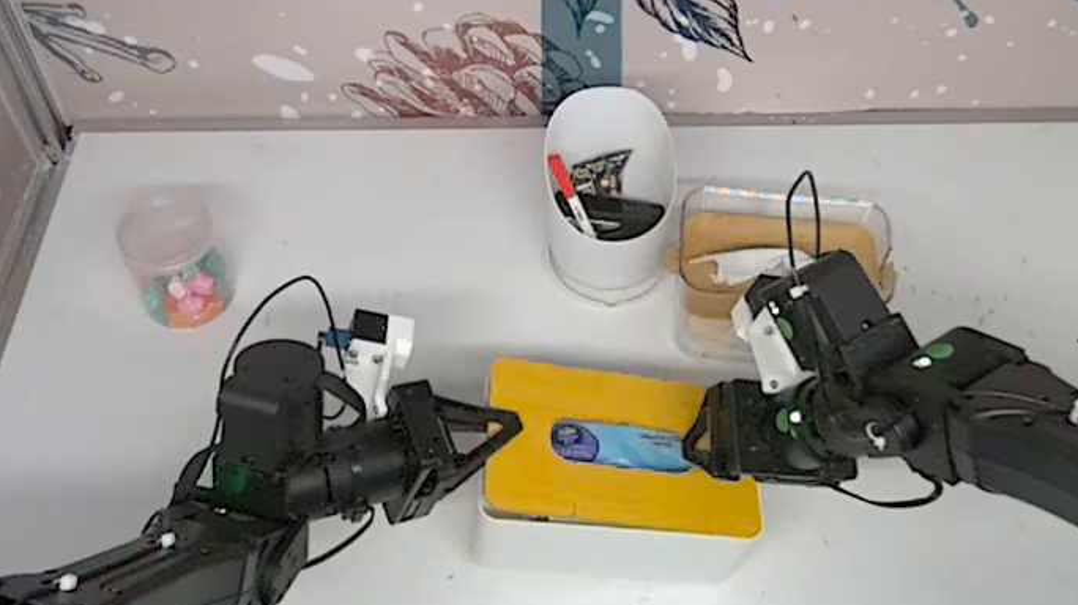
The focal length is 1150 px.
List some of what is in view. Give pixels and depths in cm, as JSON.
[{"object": "white pen holder cup", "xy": [609, 152], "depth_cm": 105.4}, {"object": "clear jar with candies", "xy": [180, 252], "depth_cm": 100.6}]
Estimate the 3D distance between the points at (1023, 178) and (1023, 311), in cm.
18.5
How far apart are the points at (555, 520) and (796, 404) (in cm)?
20.6
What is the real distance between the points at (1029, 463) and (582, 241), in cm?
49.0
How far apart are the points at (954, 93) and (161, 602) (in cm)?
99.9
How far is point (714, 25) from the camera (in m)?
1.217
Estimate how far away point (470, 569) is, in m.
0.911
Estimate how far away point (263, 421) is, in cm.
69.3
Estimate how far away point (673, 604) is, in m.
0.896
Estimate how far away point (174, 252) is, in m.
1.009
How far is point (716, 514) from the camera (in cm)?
83.7
